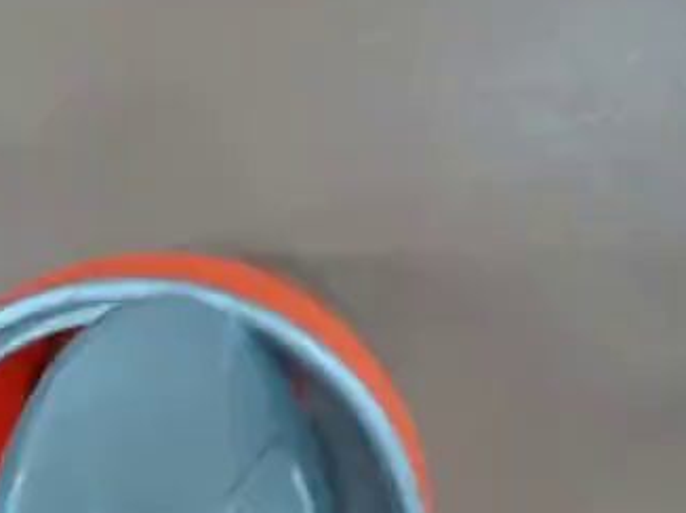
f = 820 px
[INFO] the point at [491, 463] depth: 43.3 cm.
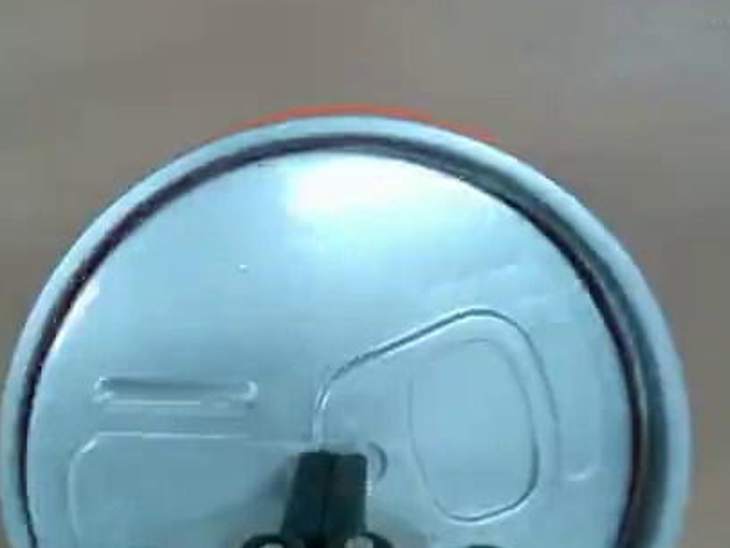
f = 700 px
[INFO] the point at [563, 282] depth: 16.7 cm.
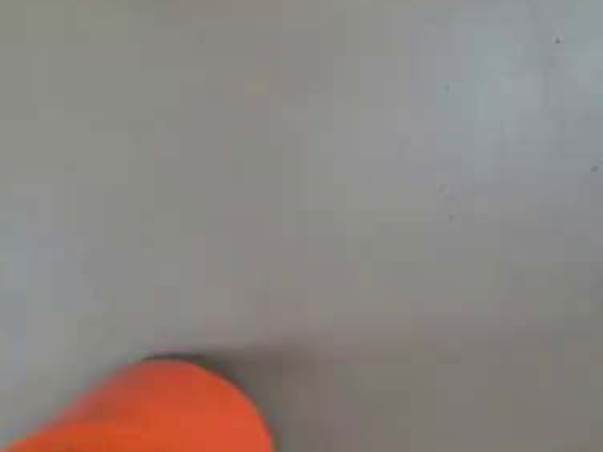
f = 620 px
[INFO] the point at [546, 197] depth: 51.1 cm.
